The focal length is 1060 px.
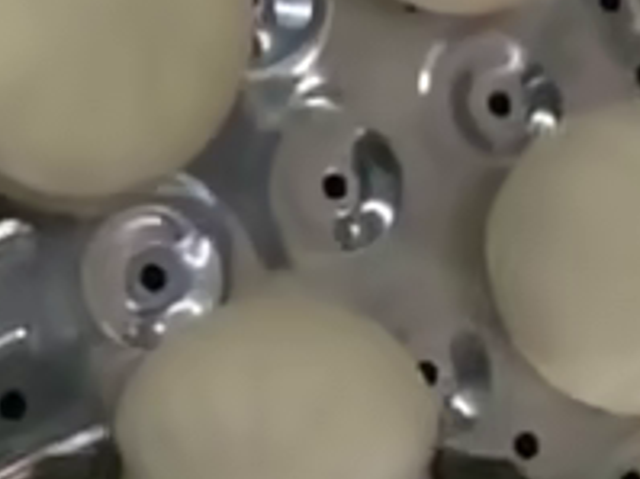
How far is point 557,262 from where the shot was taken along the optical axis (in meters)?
0.245

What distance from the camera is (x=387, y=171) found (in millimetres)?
264

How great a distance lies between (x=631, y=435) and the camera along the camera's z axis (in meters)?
0.270

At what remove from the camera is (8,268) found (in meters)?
0.239

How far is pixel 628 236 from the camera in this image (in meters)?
0.241

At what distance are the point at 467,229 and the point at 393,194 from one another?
0.068 feet

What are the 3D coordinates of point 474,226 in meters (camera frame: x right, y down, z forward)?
(0.038, -0.003, 0.268)

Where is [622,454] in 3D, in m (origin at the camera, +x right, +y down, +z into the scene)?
(0.074, 0.053, 0.270)

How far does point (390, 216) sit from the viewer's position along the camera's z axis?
0.263 metres

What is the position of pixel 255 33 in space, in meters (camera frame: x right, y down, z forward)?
(-0.016, -0.050, 0.258)

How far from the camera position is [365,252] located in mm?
260

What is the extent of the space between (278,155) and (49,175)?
60 mm

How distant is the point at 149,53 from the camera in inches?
8.56

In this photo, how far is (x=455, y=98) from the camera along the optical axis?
270 mm
